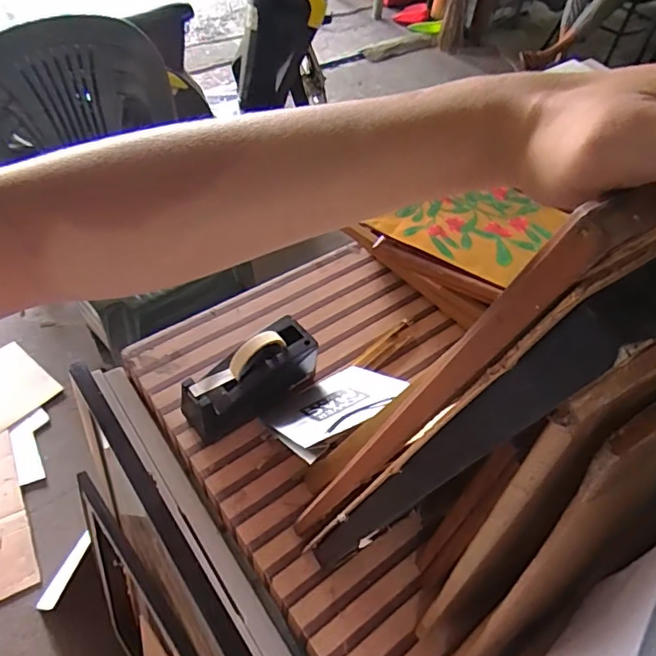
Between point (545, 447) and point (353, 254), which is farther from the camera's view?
point (353, 254)

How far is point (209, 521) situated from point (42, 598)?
787mm

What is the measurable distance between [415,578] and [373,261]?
57.7cm

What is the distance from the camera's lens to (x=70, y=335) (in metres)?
1.771

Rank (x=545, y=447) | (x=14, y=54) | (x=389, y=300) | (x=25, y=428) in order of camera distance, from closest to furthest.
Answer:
1. (x=545, y=447)
2. (x=389, y=300)
3. (x=14, y=54)
4. (x=25, y=428)

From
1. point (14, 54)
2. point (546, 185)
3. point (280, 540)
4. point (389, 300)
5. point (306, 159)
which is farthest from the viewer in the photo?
point (14, 54)

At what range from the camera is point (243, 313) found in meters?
0.940

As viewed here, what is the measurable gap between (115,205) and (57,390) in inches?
64.14

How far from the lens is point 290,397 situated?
82.3 cm

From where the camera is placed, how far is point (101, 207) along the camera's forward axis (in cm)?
25.1

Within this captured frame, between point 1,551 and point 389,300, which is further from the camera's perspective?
point 1,551

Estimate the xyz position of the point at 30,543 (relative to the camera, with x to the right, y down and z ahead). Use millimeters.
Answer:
(-759, 549, 1359)

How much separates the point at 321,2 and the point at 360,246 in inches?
60.11

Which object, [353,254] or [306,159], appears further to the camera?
[353,254]

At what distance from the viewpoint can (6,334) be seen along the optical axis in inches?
69.98

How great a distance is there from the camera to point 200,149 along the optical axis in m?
0.243

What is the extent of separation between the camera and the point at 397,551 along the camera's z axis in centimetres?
70.1

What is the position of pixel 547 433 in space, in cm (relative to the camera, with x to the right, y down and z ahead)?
(12.8, 6.2, 31.3)

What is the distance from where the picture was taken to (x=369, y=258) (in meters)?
1.043

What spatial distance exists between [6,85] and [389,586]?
4.337 feet

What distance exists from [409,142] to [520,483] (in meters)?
0.240

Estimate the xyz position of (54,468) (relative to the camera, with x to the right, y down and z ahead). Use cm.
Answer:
(-78.9, 40.5, 154.1)

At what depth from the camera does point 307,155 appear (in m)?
0.235
